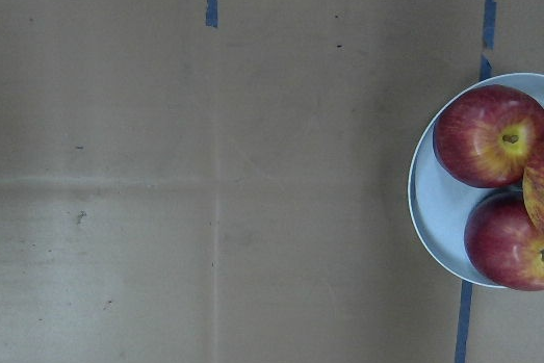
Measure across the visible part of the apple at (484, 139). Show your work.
Real size ≈ 7.5 cm
Opposite edges: (461, 181), (513, 89)
Apparent size = √((513 − 461)² + (181 − 89)²) = 106 px
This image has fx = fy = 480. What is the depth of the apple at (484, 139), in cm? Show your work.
Depth = focal length × real size ÷ apparent size = 480 × 7.5 ÷ 106 = 34.0 cm
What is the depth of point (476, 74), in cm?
40.9
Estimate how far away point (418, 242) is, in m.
0.430
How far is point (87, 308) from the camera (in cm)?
43.7
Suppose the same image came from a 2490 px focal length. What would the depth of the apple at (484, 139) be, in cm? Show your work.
Depth = focal length × real size ÷ apparent size = 2490 × 7.5 ÷ 106 = 176.2 cm
